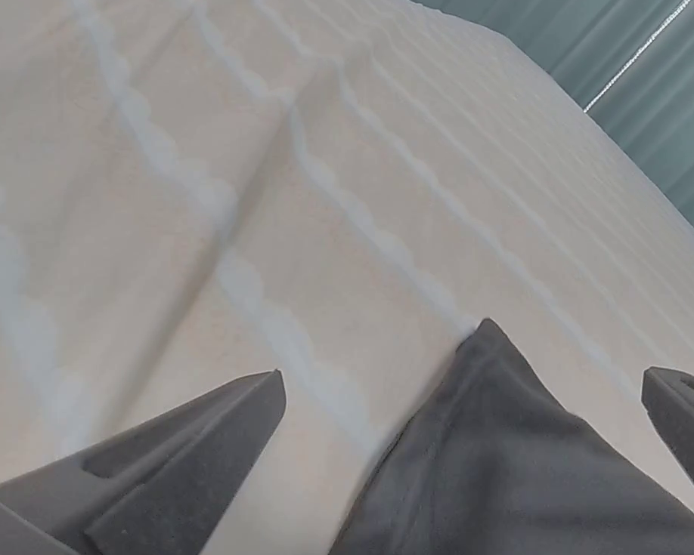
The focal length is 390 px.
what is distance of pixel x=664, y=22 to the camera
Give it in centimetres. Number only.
80.8
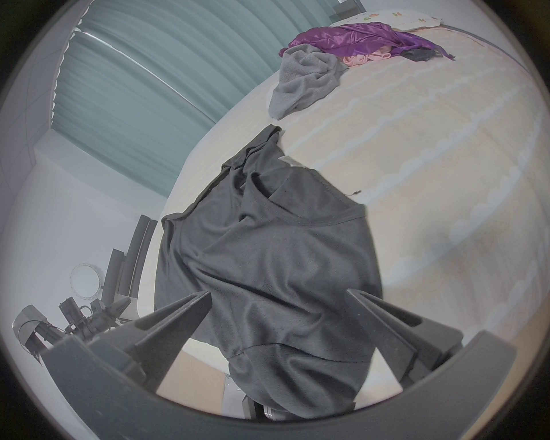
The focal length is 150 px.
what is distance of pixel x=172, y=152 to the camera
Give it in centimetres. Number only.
163.9
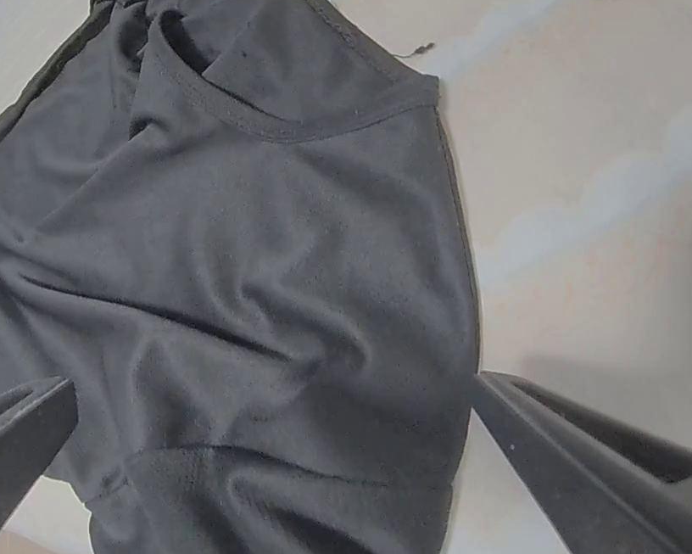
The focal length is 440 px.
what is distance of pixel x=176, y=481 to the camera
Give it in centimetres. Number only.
14.5
